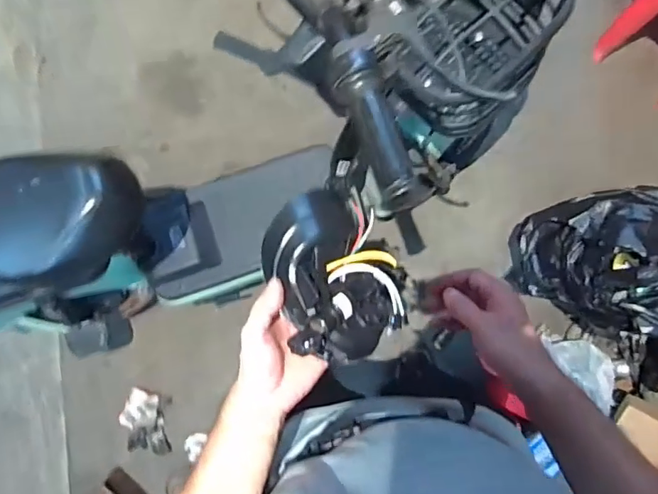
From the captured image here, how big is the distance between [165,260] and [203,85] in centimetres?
62.5

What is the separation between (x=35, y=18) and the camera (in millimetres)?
1704

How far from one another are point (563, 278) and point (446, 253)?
0.361 m

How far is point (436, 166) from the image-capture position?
1.151m

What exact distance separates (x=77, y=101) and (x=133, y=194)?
0.951m

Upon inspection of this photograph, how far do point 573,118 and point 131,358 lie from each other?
5.099ft

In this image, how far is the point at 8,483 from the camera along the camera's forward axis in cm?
161.1

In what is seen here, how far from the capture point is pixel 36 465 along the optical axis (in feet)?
5.191

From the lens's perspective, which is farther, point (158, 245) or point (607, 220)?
point (158, 245)

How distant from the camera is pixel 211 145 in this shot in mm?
1580

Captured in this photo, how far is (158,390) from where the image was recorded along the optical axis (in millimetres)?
1537

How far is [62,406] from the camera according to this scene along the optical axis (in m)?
1.552

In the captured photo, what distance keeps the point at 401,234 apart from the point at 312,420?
3.081 feet

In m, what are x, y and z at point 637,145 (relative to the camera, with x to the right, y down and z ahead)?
(0.949, -0.309, 1.592)

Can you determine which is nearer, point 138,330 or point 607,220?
point 607,220

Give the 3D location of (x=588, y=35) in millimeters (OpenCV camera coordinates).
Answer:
(757, -615, 1533)

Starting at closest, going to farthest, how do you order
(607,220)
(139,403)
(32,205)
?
(32,205), (607,220), (139,403)

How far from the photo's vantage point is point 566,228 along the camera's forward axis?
3.823 feet

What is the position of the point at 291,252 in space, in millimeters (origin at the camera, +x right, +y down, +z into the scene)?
(-35, 6, 480)

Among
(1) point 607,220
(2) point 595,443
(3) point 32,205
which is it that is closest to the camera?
(2) point 595,443

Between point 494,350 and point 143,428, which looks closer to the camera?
point 494,350

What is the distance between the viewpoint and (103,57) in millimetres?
1647

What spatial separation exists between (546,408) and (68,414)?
5.017 ft
